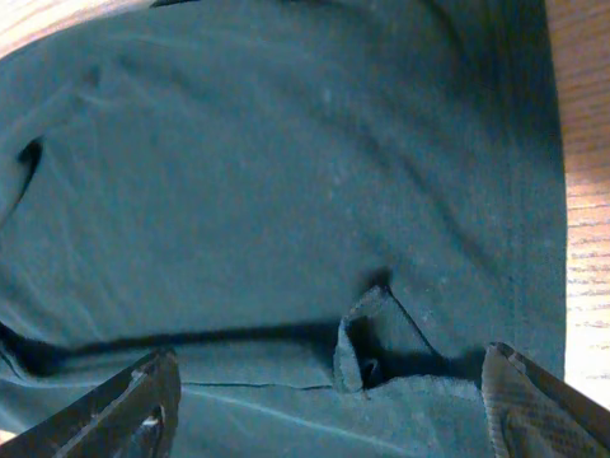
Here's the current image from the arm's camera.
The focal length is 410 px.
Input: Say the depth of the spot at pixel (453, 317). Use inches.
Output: Looks like 6.7 inches.
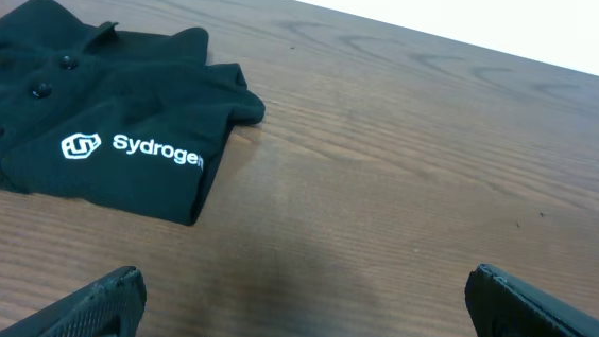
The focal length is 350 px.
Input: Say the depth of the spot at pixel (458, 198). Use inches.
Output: Looks like 12.6 inches.
